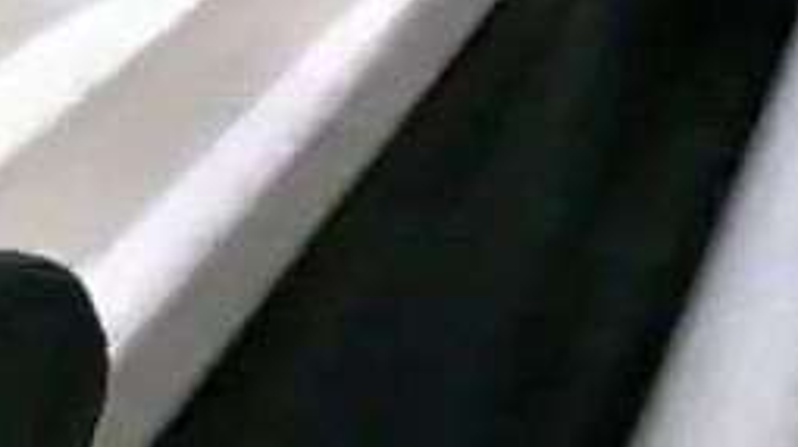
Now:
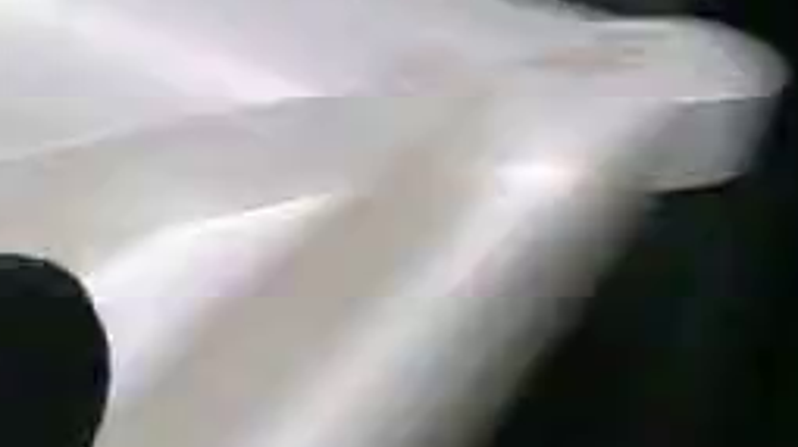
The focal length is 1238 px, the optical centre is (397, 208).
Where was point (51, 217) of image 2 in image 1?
out of view
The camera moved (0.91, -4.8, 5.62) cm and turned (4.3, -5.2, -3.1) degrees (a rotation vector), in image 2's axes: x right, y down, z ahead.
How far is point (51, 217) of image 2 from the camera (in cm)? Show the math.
Match in image 1: out of view, so can't triangulate
Depth ≈ 31.6 cm
